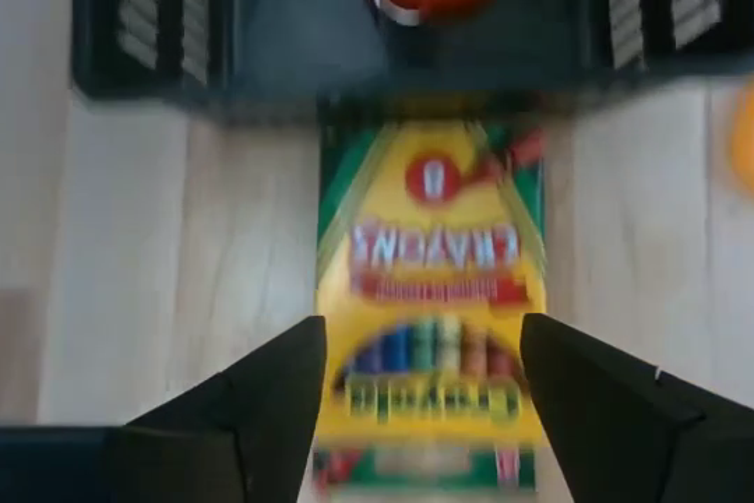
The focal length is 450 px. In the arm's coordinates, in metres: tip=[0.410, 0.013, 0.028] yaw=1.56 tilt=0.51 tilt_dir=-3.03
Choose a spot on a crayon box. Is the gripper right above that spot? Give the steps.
Crayon box: pixel (429, 280)
Where the gripper would land: (428, 333)
Gap right in the image ≈ 0.001 m
Gap up in the image ≈ 0.016 m
Image right, in the arm's axes = (cos(yaw), sin(yaw)) = (cos(1.56), sin(1.56)) = (0.011, 1.000)
Image up, in the arm's axes = (-sin(yaw), cos(yaw)) = (-1.000, 0.011)
Move = gap right × image right + gap up × image up = 0.001 × (0.011, 1.000) + 0.016 × (-1.000, 0.011) = (-0.016, 0.001) m
New position = tip + move = (0.410, 0.013) + (-0.016, 0.001) = (0.394, 0.014) m
Distance to move = √((-0.016)² + 0.001²) = 0.016 m
Lined up (within 0.02 m)? 0.016 < 0.02, so yes
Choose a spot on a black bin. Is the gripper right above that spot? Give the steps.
Black bin: pixel (289, 56)
Where the gripper would land: (428, 333)
Gap right in the image ≈ -0.046 m
Gap up in the image ≈ 0.095 m
Image right, in the arm's axes = (cos(yaw), sin(yaw)) = (cos(1.56), sin(1.56)) = (0.011, 1.000)
Image up, in the arm's axes = (-sin(yaw), cos(yaw)) = (-1.000, 0.011)
Move = gap right × image right + gap up × image up = -0.046 × (0.011, 1.000) + 0.095 × (-1.000, 0.011) = (-0.096, -0.045) m
New position = tip + move = (0.410, 0.013) + (-0.096, -0.045) = (0.314, -0.032) m
Distance to move = √((-0.096)² + (-0.045)²) = 0.106 m
Lined up (within 0.02 m)? 0.106 ≥ 0.02, so no
